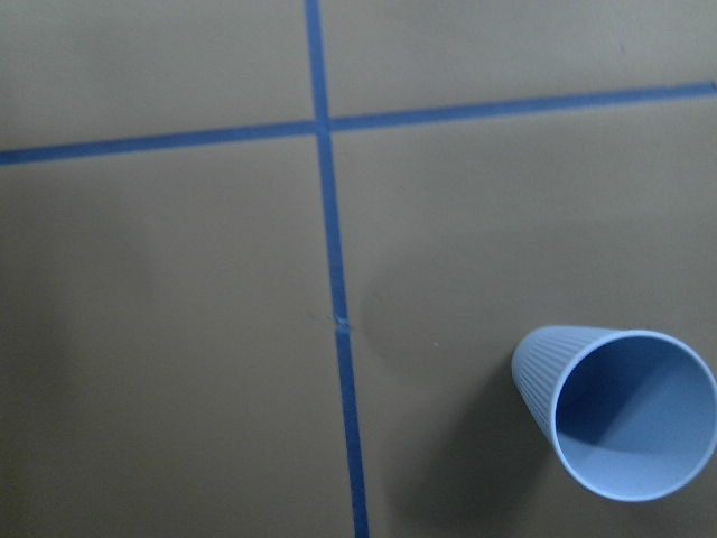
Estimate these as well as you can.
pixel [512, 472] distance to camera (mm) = 354
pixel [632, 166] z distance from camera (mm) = 348
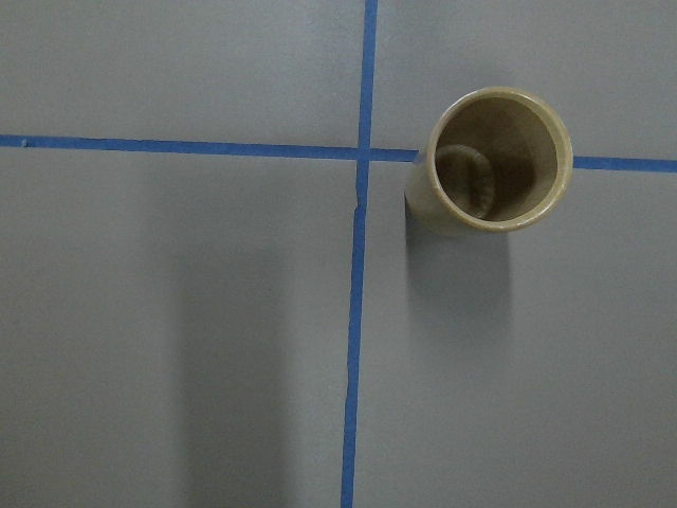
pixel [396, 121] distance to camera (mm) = 410
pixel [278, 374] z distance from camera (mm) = 411
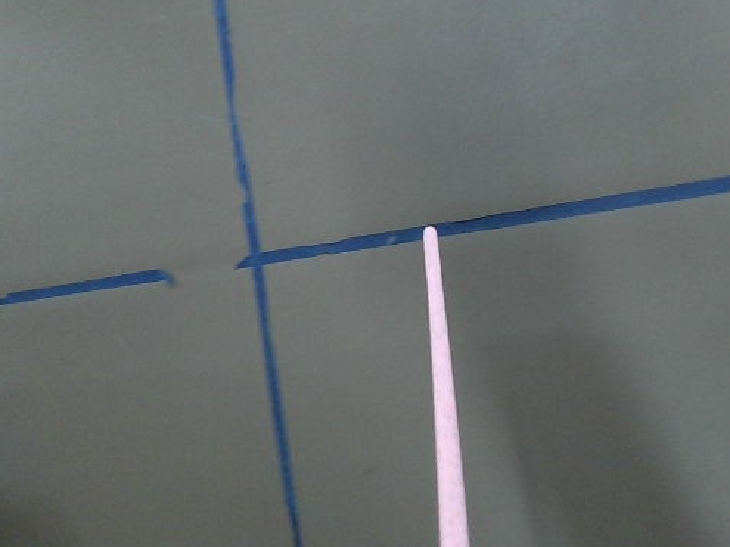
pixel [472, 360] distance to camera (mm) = 478
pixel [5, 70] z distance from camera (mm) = 613
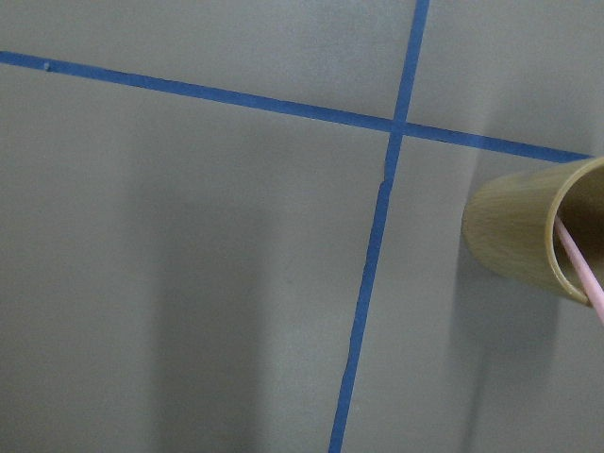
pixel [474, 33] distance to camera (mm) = 346
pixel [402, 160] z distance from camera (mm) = 352
